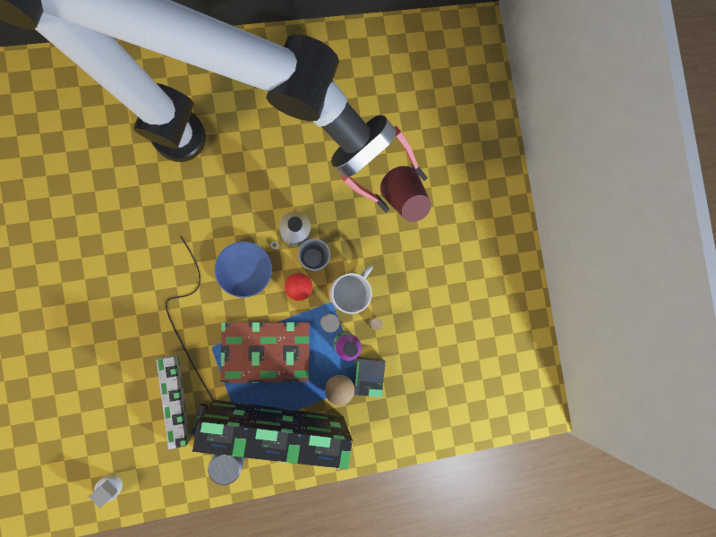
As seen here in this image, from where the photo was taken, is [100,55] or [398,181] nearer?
[100,55]

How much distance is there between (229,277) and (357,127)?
19.25 inches

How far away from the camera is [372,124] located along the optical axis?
87.8cm

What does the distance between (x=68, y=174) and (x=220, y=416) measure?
634 millimetres

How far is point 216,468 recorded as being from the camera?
999 millimetres

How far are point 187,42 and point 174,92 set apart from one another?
1.101ft

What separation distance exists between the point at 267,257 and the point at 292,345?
207 mm

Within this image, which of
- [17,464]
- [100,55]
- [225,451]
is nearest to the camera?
[100,55]

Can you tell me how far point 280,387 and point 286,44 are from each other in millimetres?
724

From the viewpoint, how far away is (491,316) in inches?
47.68

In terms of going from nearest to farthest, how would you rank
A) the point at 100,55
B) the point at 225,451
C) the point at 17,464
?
1. the point at 100,55
2. the point at 225,451
3. the point at 17,464

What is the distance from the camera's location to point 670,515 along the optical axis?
189.9cm

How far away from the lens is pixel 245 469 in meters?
1.124

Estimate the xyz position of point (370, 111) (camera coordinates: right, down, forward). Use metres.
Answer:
(0.029, -0.376, 1.197)

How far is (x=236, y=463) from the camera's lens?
1005mm

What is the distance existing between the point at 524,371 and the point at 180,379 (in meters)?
0.806

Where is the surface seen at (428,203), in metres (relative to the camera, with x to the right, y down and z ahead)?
(0.134, -0.124, 0.951)

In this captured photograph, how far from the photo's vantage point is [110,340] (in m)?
1.101

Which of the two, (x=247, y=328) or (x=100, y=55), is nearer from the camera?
(x=100, y=55)

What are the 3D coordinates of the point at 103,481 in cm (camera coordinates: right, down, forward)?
(-54.1, 45.4, 106.1)

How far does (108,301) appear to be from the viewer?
3.622 feet

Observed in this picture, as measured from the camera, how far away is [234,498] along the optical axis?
1118mm
